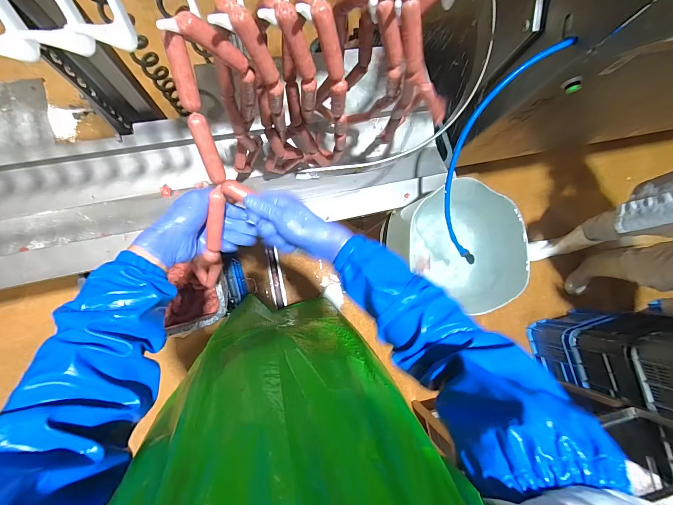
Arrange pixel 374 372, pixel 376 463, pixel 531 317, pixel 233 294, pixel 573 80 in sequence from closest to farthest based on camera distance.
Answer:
pixel 376 463, pixel 374 372, pixel 573 80, pixel 233 294, pixel 531 317

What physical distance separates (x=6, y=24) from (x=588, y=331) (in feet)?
5.520

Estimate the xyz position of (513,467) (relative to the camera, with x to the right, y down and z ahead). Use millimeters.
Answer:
(126, 153, 226)

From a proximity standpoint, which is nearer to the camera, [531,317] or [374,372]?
[374,372]

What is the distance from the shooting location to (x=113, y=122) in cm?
72.6

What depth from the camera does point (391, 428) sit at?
0.274 metres

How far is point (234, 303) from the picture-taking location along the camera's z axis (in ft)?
3.513

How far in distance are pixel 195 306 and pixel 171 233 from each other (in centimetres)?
64.4

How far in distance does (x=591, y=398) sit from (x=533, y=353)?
28.1 centimetres

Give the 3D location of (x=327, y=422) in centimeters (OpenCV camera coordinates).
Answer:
(-0.7, 14.2, 26.4)

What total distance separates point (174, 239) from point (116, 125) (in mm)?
536

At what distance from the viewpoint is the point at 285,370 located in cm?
35.1

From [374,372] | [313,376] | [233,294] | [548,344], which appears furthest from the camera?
[548,344]

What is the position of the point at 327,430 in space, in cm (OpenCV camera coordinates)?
(-0.7, 14.2, 25.3)

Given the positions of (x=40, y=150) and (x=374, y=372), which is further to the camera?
(x=40, y=150)

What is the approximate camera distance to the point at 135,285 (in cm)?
35.4

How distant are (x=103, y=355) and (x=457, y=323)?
37.3 cm

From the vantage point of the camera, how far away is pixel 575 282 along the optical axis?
5.126ft

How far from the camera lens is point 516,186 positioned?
1524mm

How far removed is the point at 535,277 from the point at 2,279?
78.48 inches

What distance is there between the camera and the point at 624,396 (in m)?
1.170

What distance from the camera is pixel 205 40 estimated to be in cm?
34.6

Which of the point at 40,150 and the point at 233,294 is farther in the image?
the point at 233,294
